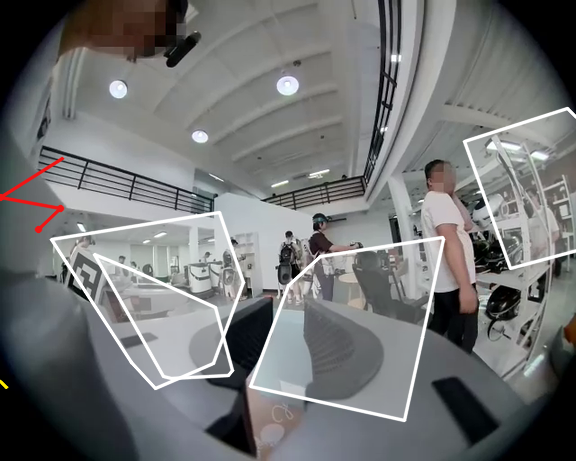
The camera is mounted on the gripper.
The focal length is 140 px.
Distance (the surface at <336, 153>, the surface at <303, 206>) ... 3.8 m
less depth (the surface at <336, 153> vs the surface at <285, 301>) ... the surface at <285, 301>
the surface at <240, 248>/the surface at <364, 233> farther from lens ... the surface at <364, 233>
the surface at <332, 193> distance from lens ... 5.0 m
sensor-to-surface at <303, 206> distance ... 5.3 m
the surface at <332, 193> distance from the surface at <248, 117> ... 4.4 m
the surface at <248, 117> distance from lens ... 4.2 m
